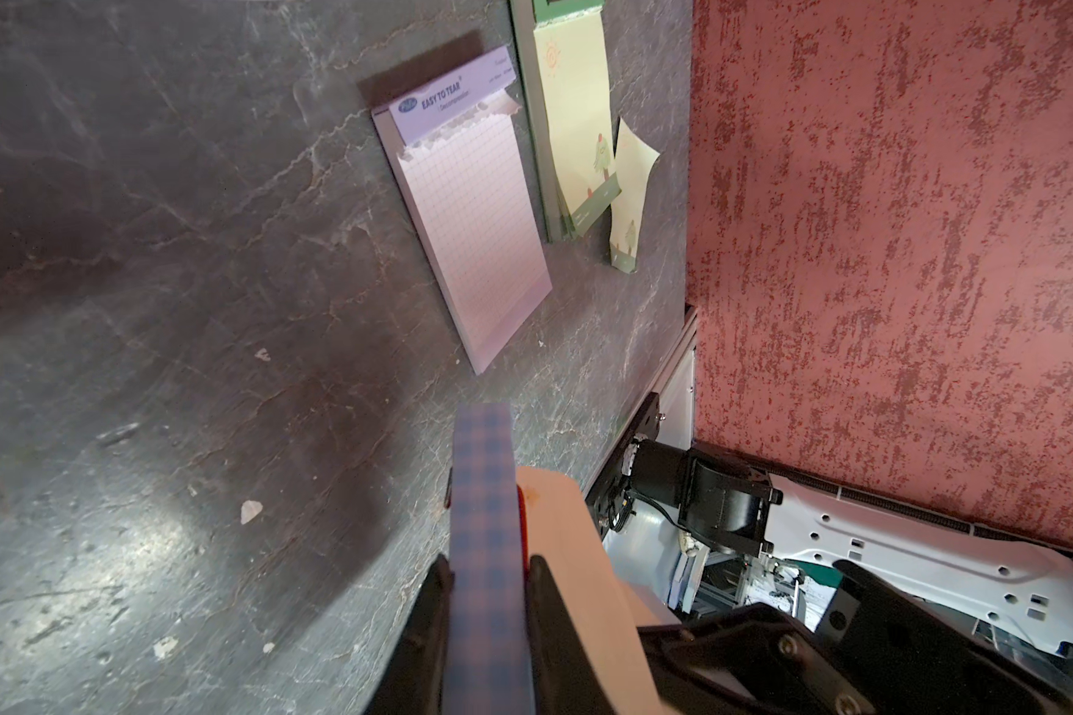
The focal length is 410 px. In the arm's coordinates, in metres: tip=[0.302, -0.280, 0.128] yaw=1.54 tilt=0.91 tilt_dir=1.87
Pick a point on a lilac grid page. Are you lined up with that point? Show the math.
Lilac grid page: pixel (469, 187)
Spot straight below the gripper: (266, 440)
Offset right in the image: about 0.112 m
Offset up in the image: about 0.102 m
Image right, in the arm's axes = (cos(yaw), sin(yaw)) = (cos(1.54), sin(1.54)) = (0.031, 1.000)
Image up, in the arm's axes = (-sin(yaw), cos(yaw)) = (-1.000, 0.031)
Move = offset right * image right + offset up * image up = 0.112 * (0.031, 1.000) + 0.102 * (-1.000, 0.031) = (-0.099, 0.115) m
Goal = tip + move = (0.302, -0.280) + (-0.099, 0.115) = (0.203, -0.165) m
Length of the move = sqrt((-0.099)^2 + 0.115^2) = 0.152 m
Lined up (within 0.02 m)? 0.152 >= 0.02, so no
